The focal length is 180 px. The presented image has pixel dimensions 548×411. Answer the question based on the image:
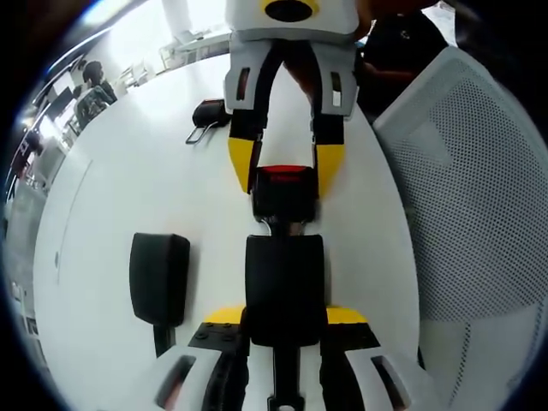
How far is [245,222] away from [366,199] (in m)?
0.110

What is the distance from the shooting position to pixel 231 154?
0.130 meters

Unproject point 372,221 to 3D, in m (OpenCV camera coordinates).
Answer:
(0.079, 0.003, 0.147)

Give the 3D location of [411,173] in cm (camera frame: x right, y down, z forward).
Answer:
(14.8, -5.2, 16.7)

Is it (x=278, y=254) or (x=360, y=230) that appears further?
(x=360, y=230)

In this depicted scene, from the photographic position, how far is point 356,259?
0.440ft

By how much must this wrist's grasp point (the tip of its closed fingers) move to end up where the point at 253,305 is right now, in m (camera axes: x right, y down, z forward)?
(-0.021, -0.008, -0.020)

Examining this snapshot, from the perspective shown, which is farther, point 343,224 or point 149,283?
point 343,224

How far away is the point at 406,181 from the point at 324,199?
112 mm

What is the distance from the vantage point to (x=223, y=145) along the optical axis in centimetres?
18.8

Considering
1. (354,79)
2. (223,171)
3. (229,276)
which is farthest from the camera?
(223,171)

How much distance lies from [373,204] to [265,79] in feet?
0.464

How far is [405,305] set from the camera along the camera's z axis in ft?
0.378

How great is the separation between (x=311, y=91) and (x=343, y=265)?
0.147 m

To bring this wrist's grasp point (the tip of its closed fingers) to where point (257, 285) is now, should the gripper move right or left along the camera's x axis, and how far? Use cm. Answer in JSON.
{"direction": "left", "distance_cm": 1.8}

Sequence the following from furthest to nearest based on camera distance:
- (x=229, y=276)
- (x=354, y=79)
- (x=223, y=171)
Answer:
(x=223, y=171) → (x=229, y=276) → (x=354, y=79)

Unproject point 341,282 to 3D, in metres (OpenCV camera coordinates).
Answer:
(0.044, 0.049, 0.128)

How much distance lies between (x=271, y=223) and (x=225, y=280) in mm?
57

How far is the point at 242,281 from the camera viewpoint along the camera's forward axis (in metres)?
0.130

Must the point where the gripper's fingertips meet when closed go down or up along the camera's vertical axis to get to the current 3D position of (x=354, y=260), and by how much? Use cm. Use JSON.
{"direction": "up", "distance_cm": 2.5}

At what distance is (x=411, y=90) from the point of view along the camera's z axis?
0.133 meters

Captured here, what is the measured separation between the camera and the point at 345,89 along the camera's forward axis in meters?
0.098

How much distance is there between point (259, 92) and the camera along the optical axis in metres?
0.109

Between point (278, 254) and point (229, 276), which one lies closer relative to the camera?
point (278, 254)

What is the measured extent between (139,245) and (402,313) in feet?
0.730

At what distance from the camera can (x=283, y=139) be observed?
0.188 meters

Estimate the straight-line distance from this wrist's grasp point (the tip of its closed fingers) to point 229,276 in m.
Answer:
0.049
